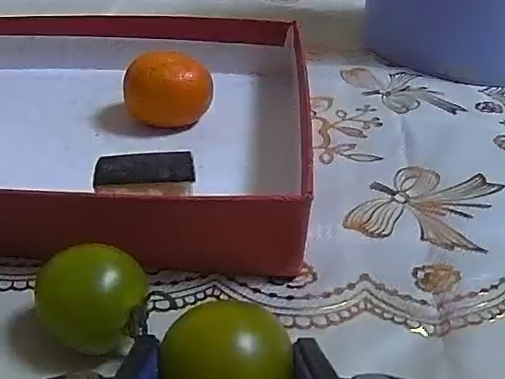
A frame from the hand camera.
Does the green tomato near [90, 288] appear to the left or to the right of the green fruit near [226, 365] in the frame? left
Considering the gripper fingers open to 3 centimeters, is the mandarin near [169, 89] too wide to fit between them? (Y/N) Y
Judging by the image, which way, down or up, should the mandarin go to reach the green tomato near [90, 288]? down
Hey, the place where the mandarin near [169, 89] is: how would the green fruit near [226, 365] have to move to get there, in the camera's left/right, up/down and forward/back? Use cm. 2.7 to the left; 8.6 up; 16.7 forward
